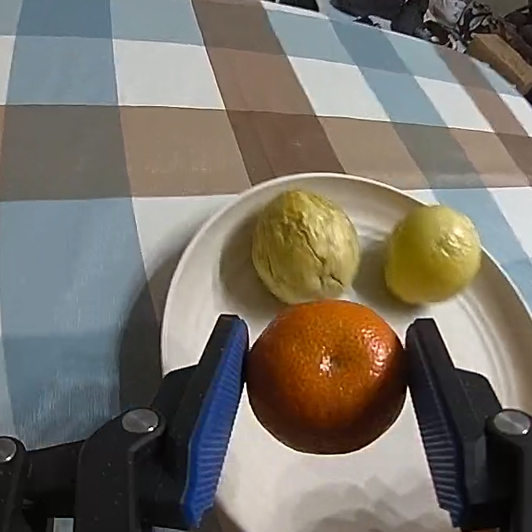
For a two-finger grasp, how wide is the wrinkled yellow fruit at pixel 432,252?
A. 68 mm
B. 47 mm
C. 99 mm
B
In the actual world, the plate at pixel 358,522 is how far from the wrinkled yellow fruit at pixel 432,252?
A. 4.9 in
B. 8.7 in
A
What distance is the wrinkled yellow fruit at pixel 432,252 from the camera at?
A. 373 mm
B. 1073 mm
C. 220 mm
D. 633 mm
C
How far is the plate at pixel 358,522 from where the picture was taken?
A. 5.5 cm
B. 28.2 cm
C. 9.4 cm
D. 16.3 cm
D
